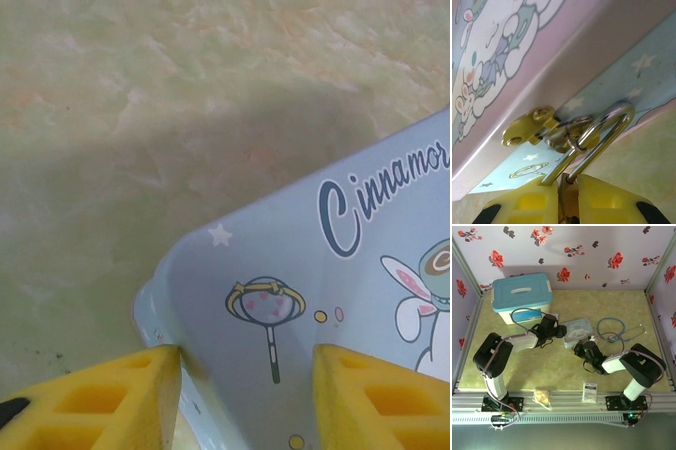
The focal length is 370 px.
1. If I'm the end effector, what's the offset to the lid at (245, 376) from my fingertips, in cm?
Right 0.0 centimeters; down 0.8 centimeters; back 0.5 centimeters.
